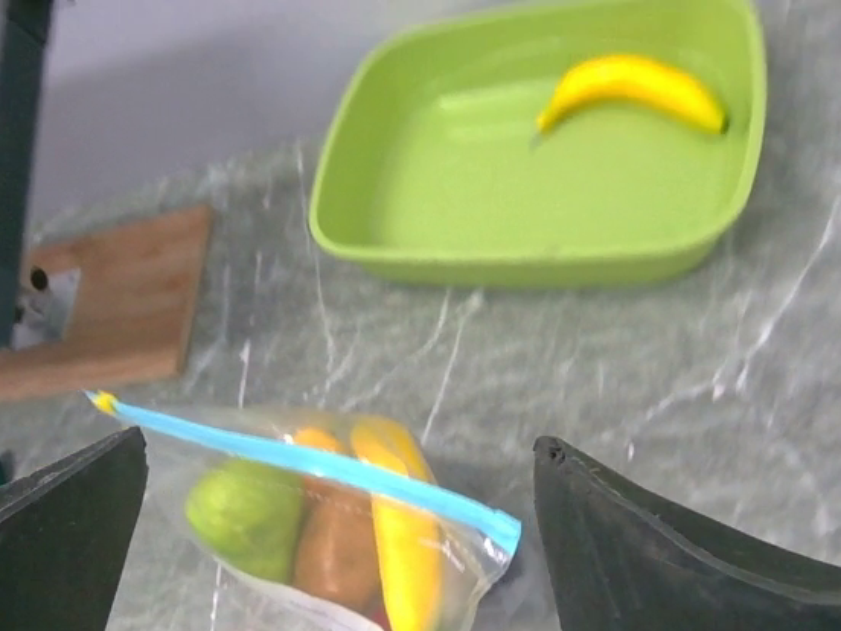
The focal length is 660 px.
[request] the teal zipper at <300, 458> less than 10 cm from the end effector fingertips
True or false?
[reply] false
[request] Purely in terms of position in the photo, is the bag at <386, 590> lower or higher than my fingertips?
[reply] lower
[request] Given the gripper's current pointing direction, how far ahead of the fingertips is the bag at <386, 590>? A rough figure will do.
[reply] approximately 2 in
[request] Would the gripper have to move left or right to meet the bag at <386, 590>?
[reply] right
